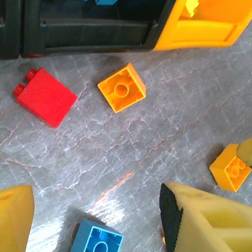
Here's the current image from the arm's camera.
1. The loose red brick at pixel (45,96) — how wide is it in reality?
approximately 3.9 centimetres
2. I'm trying to figure out if the orange brick at pixel (122,86) or the loose red brick at pixel (45,96) is closer to the camera. Which?
the loose red brick
3. If you measured straight from the loose red brick at pixel (45,96) to the orange brick at pixel (122,86) with a ruler, what would you get?
approximately 7.0 centimetres
